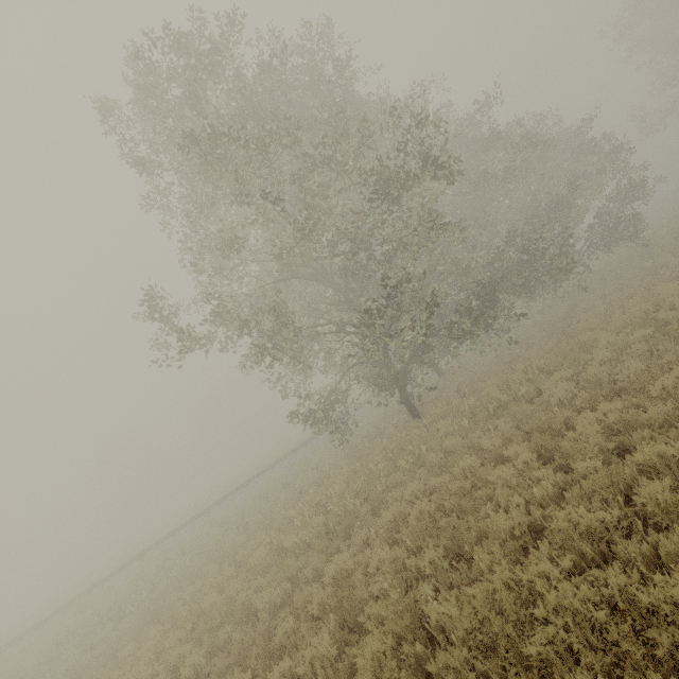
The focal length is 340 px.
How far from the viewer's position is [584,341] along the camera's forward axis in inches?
467

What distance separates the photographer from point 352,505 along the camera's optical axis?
9.79 m

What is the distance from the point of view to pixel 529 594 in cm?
440

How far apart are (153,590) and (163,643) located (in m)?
5.98

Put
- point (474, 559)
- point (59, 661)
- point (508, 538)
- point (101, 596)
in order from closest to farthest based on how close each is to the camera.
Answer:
point (508, 538), point (474, 559), point (59, 661), point (101, 596)

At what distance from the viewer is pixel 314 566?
781 cm

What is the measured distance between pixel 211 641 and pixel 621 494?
9.21m

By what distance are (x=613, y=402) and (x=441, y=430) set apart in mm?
5159

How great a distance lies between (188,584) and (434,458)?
1024cm

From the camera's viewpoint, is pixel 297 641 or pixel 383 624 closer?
pixel 383 624

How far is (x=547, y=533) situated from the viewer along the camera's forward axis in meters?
5.10

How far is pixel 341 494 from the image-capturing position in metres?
12.0

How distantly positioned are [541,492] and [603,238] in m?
20.3

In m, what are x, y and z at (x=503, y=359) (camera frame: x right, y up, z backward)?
(7.53, -0.90, -15.60)

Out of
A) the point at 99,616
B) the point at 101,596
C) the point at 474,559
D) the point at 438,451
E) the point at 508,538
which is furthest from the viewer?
the point at 101,596

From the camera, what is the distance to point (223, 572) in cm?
1074

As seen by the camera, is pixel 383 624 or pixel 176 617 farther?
pixel 176 617

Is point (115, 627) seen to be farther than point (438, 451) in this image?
Yes

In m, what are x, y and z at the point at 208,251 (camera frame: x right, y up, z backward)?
(-5.08, 3.40, -13.17)
